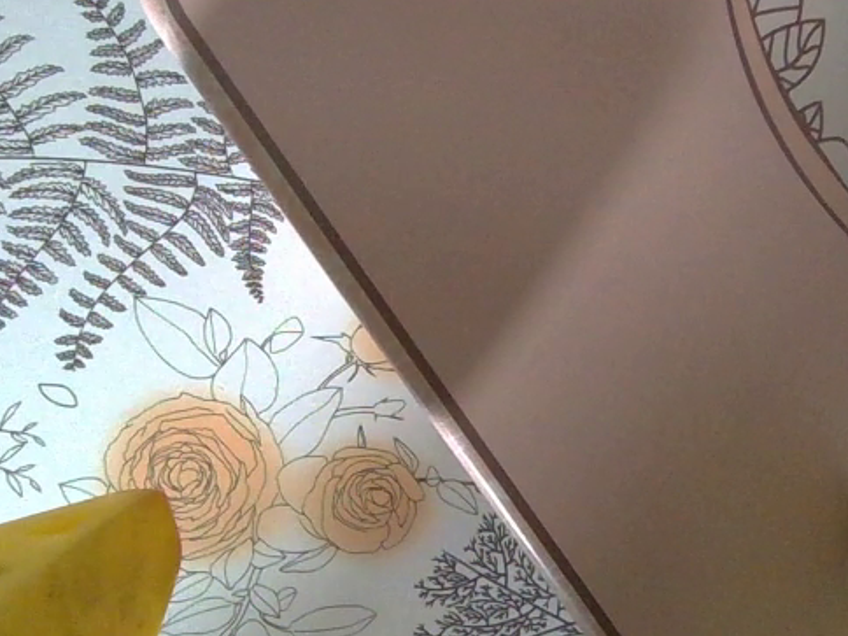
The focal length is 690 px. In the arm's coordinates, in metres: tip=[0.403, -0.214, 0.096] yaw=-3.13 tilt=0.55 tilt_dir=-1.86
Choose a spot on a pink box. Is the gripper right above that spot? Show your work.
Pink box: at (603, 286)
Spot straight below the gripper: (516, 518)
Error right in the picture ≈ 0.010 m
Error up in the picture ≈ 0.031 m
Picture right, in the arm's axes = (cos(yaw), sin(yaw)) = (cos(-3.13), sin(-3.13)) = (-1.000, -0.012)
Picture up, in the arm's axes = (-sin(yaw), cos(yaw)) = (0.012, -1.000)
Move = error right × picture right + error up × picture up = 0.010 × (-1.000, -0.012) + 0.031 × (0.012, -1.000) = (-0.010, -0.031) m
New position = tip + move = (0.403, -0.214) + (-0.010, -0.031) = (0.393, -0.245) m
Distance to move = √((-0.010)² + (-0.031)²) = 0.033 m
Lined up (within 0.02 m)? 0.033 ≥ 0.02, so no
